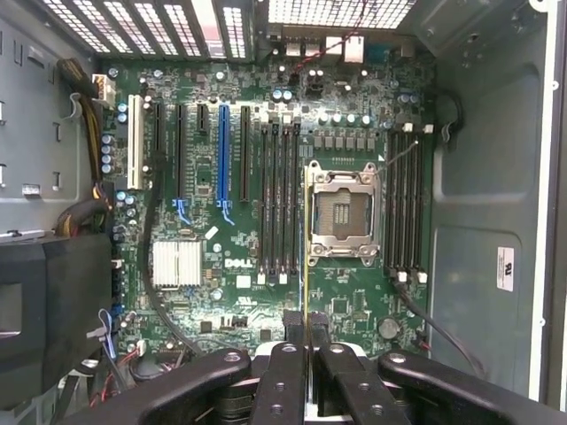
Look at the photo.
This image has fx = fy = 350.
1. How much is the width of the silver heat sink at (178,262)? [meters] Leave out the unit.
0.046
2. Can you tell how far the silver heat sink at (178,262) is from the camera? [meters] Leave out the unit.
0.333
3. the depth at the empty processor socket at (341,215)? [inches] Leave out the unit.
13.5
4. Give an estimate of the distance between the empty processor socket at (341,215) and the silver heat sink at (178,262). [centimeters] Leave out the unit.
16.4
